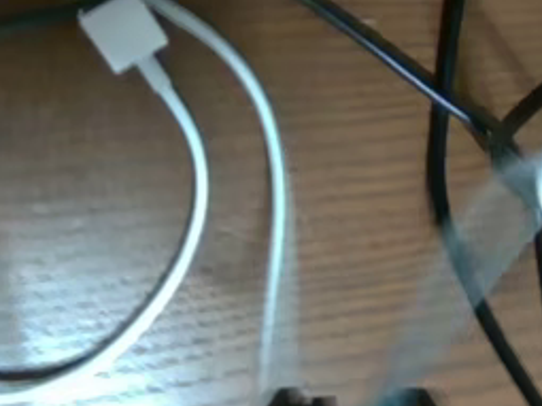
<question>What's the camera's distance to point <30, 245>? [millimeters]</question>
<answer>159 millimeters</answer>
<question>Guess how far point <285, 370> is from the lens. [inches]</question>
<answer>7.3 inches</answer>
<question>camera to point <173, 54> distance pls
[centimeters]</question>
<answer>15.9 centimeters</answer>
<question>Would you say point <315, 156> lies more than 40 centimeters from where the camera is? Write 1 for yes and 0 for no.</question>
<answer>0</answer>
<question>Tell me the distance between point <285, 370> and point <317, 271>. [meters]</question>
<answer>0.028 meters</answer>
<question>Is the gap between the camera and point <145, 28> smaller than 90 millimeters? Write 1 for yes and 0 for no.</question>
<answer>0</answer>
